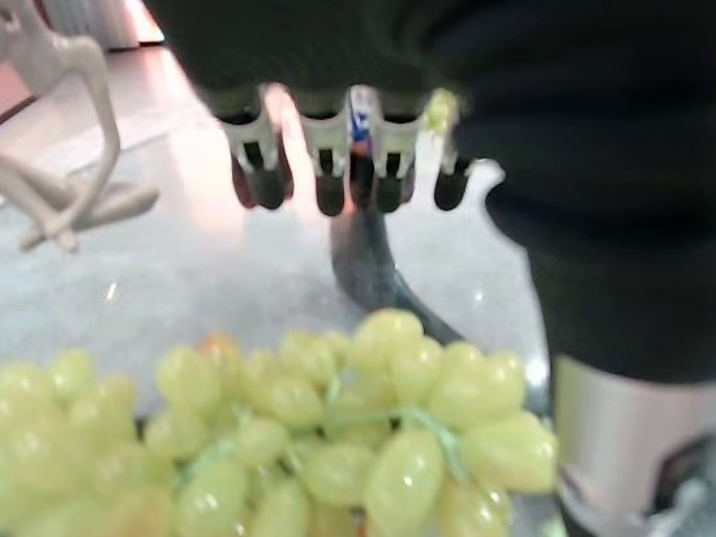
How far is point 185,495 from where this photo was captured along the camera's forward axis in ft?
0.444

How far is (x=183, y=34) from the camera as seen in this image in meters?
0.078

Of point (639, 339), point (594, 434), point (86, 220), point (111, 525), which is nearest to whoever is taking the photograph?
point (639, 339)

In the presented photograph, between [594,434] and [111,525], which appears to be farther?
[111,525]

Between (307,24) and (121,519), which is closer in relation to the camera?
(307,24)

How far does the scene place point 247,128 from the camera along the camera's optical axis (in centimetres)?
13.4

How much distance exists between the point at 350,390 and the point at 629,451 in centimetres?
10.1

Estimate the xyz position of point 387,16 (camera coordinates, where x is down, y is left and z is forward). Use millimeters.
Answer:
(-35, -4, 60)

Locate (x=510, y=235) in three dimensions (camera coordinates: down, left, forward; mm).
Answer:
(-5, -23, 62)

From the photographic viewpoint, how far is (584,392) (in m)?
0.074

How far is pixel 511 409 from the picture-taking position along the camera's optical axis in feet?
0.452

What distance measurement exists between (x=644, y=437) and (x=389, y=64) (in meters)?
0.083

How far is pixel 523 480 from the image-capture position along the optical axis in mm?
117

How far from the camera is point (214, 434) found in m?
0.154

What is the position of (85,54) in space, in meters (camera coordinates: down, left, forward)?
(-0.171, 0.219, 0.343)

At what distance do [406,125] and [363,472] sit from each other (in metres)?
0.119

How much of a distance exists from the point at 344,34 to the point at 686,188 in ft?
0.179

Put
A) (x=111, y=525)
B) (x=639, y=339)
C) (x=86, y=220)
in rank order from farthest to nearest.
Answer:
1. (x=86, y=220)
2. (x=111, y=525)
3. (x=639, y=339)

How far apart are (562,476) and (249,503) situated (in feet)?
0.351

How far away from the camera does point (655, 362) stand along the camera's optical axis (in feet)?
0.198

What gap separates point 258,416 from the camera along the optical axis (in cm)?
15.8
